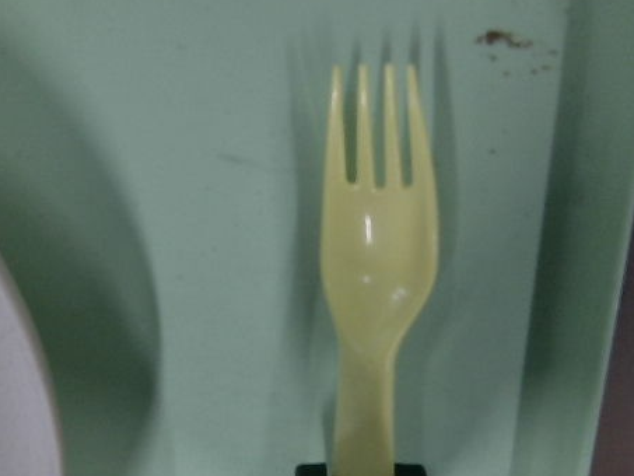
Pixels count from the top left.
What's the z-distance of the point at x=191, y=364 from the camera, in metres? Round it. Looks like 0.15m.
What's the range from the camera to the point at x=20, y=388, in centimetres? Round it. Looks like 14cm.
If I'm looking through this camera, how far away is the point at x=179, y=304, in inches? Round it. Close to 6in.
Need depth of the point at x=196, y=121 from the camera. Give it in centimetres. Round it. Roughly 14cm from the viewpoint.
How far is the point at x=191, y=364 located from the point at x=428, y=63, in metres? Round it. I get 0.09m.
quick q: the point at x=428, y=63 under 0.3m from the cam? Yes
